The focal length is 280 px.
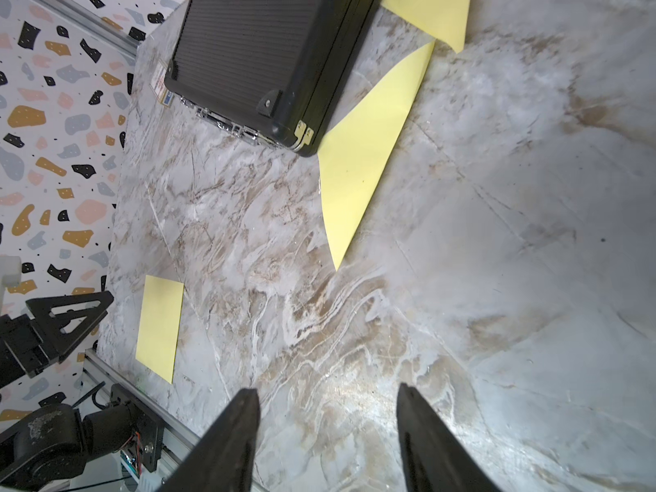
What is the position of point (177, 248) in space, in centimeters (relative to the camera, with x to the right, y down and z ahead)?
(-25.1, 0.4, 46.1)

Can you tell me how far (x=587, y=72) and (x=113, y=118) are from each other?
908mm

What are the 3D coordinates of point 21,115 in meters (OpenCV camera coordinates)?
(-0.646, -0.257, 0.578)

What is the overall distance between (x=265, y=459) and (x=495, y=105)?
38.0 centimetres

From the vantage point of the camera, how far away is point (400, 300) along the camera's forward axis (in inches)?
9.13

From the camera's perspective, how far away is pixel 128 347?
20.93 inches

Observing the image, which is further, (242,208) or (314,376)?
(242,208)

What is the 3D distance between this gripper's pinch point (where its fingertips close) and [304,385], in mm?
204

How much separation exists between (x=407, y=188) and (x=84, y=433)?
0.561 m

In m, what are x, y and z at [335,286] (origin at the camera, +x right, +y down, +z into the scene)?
(0.008, 0.037, 0.271)

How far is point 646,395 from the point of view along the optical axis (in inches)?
5.84

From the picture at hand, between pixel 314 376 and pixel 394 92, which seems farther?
pixel 314 376

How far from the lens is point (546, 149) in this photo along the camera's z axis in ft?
0.607

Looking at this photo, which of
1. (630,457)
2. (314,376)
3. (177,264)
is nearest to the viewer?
(630,457)

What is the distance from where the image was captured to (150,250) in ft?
1.704

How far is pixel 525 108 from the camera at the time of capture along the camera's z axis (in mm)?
194

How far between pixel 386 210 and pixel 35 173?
0.779 meters

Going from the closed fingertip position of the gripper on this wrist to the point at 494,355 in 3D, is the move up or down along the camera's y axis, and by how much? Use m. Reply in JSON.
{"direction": "down", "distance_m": 0.020}

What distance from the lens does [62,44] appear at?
2.042ft

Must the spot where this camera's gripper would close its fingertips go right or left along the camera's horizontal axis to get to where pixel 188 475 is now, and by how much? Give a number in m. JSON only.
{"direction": "left", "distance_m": 0.031}

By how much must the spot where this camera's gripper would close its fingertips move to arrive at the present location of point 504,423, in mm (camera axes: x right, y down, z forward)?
(116, 59, 87)

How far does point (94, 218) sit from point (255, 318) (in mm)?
611

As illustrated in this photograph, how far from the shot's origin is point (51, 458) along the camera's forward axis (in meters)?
0.360

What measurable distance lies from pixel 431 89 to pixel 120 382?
677mm

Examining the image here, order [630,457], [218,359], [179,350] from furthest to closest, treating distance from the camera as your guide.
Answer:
[179,350]
[218,359]
[630,457]

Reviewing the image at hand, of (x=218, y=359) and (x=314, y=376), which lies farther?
(x=218, y=359)

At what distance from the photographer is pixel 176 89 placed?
15.30 inches
